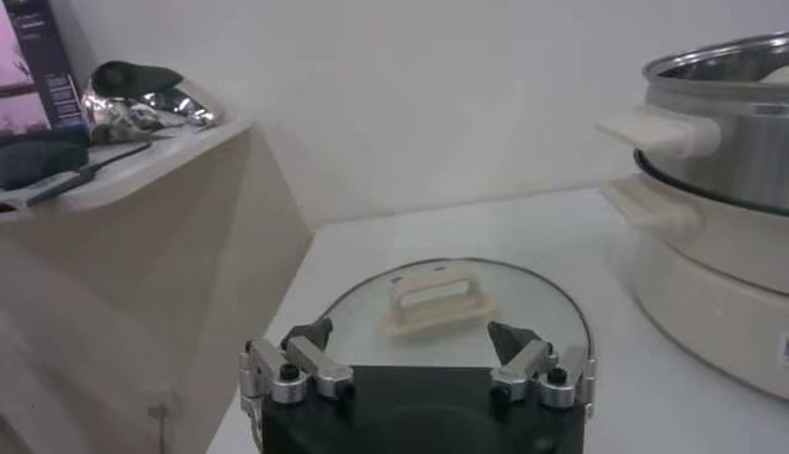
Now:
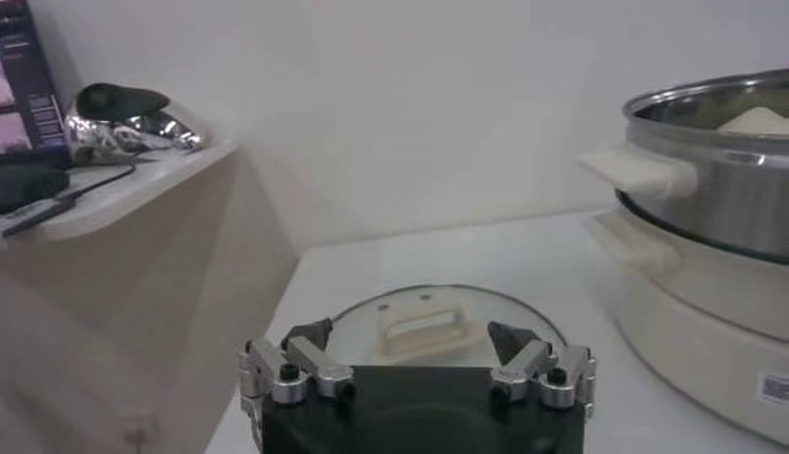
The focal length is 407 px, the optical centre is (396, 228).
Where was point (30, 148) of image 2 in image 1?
[49, 128]
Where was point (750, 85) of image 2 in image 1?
[779, 45]
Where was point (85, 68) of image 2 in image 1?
[100, 49]
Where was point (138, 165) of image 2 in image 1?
[154, 142]
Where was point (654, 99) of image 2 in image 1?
[675, 62]
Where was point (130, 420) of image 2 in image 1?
[152, 395]
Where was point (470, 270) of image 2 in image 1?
[484, 244]
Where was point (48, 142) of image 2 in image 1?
[66, 121]
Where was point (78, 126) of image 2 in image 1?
[94, 106]
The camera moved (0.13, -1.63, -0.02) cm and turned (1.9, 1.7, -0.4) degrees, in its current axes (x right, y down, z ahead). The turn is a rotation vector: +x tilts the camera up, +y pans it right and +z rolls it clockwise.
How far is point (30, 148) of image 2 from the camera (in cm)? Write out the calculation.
Match in image 1: (49, 128)
Lens distortion: small
With the camera's turn undone = (49, 128) rotated by (-1.9, -1.7, 0.4) degrees = (31, 137)
Disparity in y = 137 - 148 = -11 px
Pixels from centre = 137 - 228 = -91 px
Depth = (focal length * move down - pixels from centre * move ahead) / disparity = (407 * (-1.63) - (-91) * (-0.02)) / (-11) = (-663.41 - 1.82) / (-11) = -665.23 / (-11) = 60.5 cm
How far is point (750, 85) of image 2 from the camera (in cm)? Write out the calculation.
Match in image 1: (779, 45)
Lens distortion: small
With the camera's turn undone = (779, 45) rotated by (-1.9, -1.7, 0.4) degrees = (753, 68)
Disparity in y = 68 - 85 = -17 px
Pixels from centre = 68 - 228 = -160 px
Depth = (focal length * move down - pixels from centre * move ahead) / disparity = (407 * (-1.63) - (-160) * (-0.02)) / (-17) = (-663.41 - 3.2) / (-17) = -666.61 / (-17) = 39.2 cm
